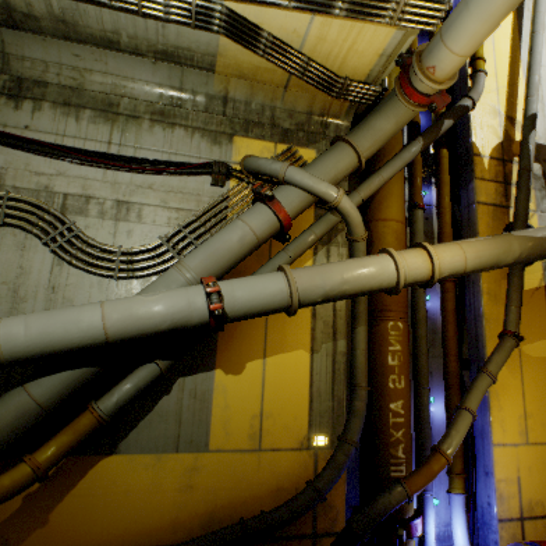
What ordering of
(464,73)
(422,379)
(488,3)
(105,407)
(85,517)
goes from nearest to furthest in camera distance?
(488,3) < (105,407) < (85,517) < (422,379) < (464,73)

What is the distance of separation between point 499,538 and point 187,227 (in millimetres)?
6432

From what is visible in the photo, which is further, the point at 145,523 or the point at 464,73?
the point at 464,73

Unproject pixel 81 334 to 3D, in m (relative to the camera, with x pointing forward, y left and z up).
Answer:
(4.70, 1.89, -0.62)

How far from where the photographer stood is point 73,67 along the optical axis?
6.47 meters

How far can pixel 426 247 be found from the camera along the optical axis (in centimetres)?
572

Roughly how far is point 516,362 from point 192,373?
5.16m

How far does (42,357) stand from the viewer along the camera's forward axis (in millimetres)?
4712

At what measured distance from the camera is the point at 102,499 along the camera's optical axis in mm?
5497

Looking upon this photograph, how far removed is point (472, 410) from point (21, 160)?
699 centimetres

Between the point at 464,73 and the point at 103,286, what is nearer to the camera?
the point at 103,286

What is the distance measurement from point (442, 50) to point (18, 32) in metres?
5.38

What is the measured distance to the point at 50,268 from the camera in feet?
19.5

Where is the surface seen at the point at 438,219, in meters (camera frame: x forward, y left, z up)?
(7.48, -2.89, 0.93)

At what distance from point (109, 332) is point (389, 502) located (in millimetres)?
3898

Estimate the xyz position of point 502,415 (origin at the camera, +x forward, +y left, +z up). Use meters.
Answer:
(6.75, -3.65, -2.27)

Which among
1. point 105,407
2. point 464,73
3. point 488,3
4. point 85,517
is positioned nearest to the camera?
point 488,3

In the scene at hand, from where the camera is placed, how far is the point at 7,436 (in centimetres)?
486

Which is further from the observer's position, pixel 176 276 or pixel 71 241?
pixel 71 241

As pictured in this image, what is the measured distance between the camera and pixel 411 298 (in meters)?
7.06

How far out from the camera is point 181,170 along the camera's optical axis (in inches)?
255

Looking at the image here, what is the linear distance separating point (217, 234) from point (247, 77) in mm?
2522

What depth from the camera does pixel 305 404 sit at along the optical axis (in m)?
6.19
